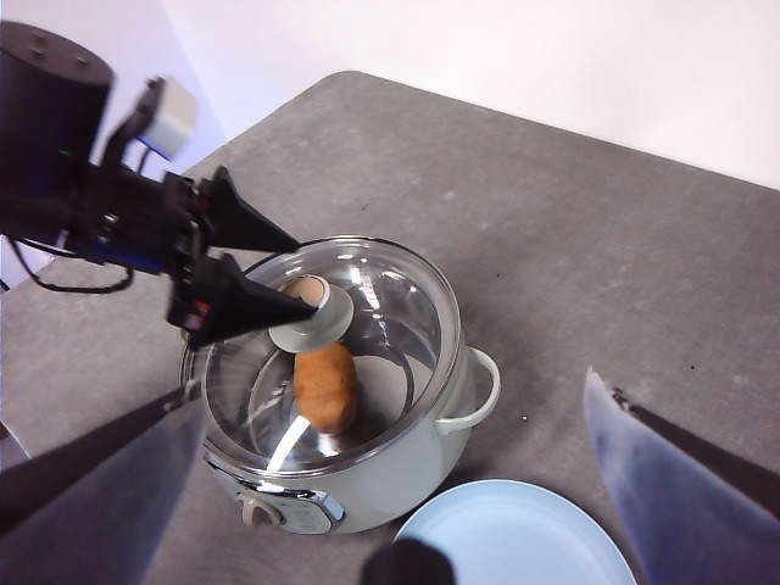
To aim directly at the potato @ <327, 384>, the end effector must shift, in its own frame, down.
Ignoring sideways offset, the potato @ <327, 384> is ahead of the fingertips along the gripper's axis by 29.1 cm.
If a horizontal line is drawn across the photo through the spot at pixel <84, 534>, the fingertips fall above it.
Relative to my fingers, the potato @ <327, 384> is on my left.
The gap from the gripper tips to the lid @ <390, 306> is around 40.3 cm.
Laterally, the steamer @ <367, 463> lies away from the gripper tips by 2.3 cm left.
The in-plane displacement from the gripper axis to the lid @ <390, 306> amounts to 0.8 cm left and 13.6 cm down.
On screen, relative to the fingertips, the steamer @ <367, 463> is lower.
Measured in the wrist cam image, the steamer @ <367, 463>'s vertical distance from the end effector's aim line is 18.9 cm down.
